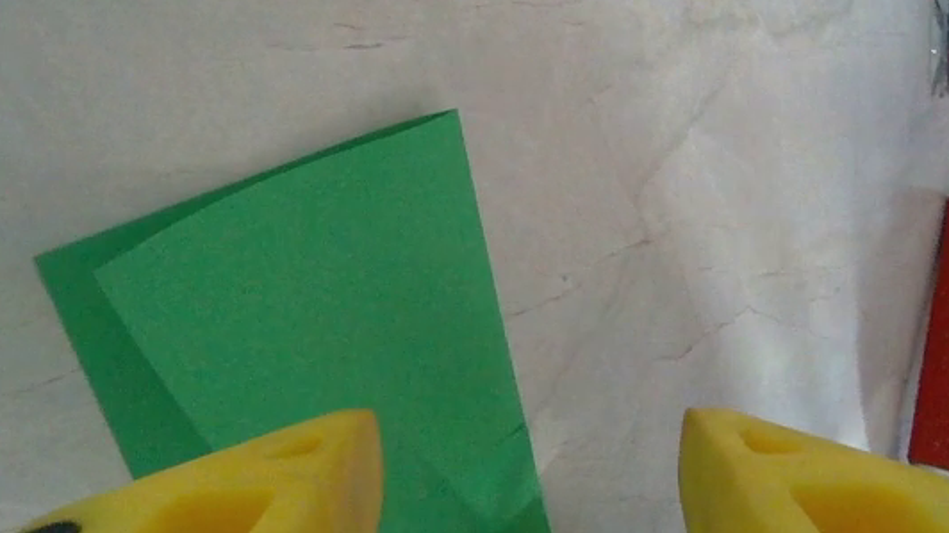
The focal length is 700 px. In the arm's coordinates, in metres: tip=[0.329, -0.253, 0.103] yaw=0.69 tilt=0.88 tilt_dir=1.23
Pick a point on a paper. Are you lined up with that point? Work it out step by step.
Paper: at (321, 286)
Going straight down, the gripper lands at: (253, 338)
Gap right in the image ≈ 0.015 m
Gap up in the image ≈ 0.009 m
Image right, in the arm's axes = (cos(yaw), sin(yaw)) = (cos(0.69), sin(0.69)) = (0.771, 0.637)
Image up, in the arm's axes = (-sin(yaw), cos(yaw)) = (-0.637, 0.771)
Move = gap right · image right + gap up · image up = 0.015 · (0.771, 0.637) + 0.009 · (-0.637, 0.771) = (0.006, 0.016) m
New position = tip + move = (0.329, -0.253) + (0.006, 0.016) = (0.335, -0.237) m
Length of the move = √(0.006² + 0.016²) = 0.017 m
Lined up (within 0.02 m)? 0.017 < 0.02, so yes
